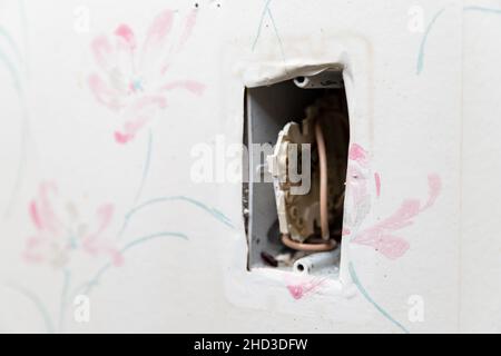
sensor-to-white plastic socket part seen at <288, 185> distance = 39.7 cm
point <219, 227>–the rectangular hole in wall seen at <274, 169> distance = 3.8 cm
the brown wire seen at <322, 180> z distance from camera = 39.8 cm
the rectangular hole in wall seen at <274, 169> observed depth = 39.0 cm
